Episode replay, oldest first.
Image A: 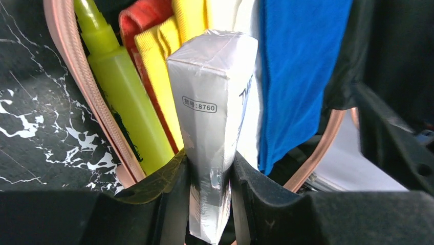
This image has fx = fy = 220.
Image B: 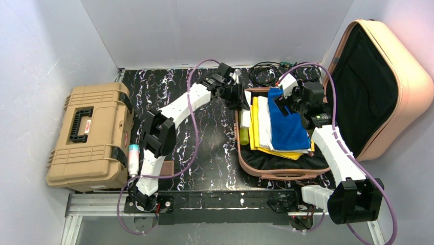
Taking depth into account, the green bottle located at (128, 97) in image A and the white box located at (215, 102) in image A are 12.4cm apart.
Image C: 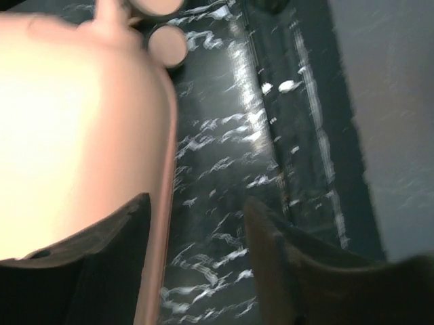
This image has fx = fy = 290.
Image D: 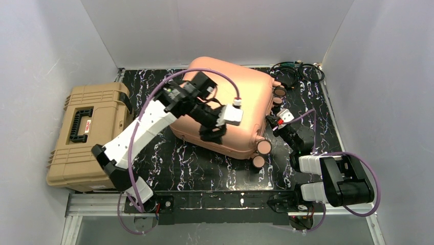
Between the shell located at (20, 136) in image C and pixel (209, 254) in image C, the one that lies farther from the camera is pixel (209, 254) in image C.
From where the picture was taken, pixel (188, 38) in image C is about 40.9cm away.
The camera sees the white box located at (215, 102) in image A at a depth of 8.5cm.
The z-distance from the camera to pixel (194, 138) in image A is 10.3cm.
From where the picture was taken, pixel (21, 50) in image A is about 17.6cm away.
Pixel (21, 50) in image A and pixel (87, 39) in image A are 6.4cm apart.
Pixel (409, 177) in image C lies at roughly 44.0cm from the camera.
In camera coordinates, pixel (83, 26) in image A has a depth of 15.7cm.
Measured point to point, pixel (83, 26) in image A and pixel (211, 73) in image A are 13.3cm apart.
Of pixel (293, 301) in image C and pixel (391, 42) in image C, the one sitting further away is pixel (391, 42) in image C.
